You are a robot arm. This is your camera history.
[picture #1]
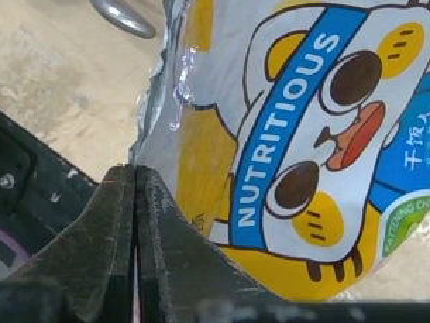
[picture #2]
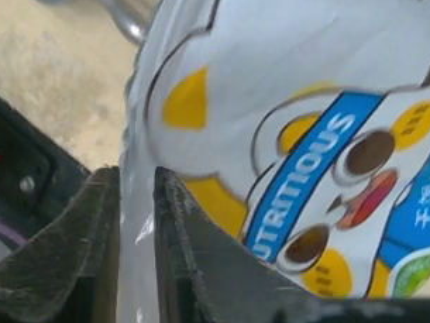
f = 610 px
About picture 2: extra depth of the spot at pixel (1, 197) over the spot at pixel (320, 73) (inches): 15.5
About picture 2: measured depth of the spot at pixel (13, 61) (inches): 21.9
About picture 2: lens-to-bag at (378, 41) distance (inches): 7.8
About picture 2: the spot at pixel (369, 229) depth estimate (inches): 10.4
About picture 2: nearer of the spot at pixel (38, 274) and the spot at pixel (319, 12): spot at pixel (38, 274)
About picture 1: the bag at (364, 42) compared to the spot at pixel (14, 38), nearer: bag at (364, 42)
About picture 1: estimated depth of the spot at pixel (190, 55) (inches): 6.4
